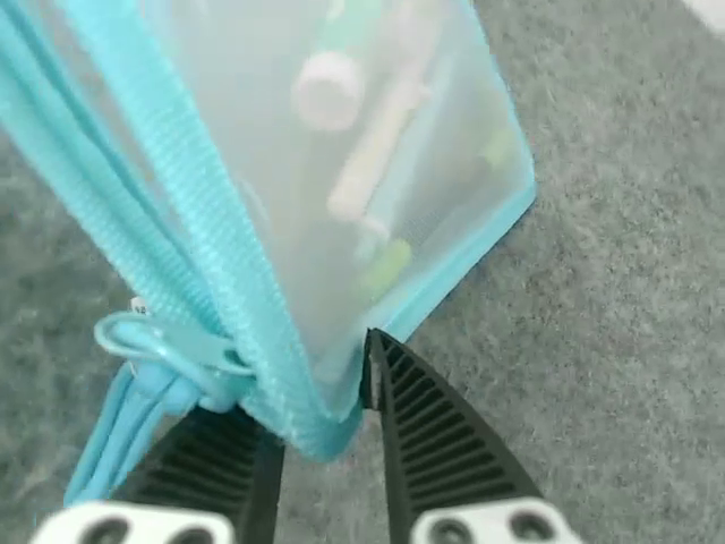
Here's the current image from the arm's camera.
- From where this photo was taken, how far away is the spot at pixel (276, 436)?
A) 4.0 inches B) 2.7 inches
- A) 4.0 inches
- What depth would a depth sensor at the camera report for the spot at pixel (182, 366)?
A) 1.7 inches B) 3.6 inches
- B) 3.6 inches
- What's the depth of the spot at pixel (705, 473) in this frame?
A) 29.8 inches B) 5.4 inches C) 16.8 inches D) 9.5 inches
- D) 9.5 inches
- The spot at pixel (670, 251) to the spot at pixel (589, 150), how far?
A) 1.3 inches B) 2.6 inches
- B) 2.6 inches
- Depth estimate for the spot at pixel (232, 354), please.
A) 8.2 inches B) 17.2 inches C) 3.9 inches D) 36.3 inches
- C) 3.9 inches
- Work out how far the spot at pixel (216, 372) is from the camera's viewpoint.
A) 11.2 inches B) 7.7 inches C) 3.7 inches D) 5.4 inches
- C) 3.7 inches
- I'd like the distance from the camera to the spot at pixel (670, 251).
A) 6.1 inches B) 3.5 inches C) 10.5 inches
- C) 10.5 inches
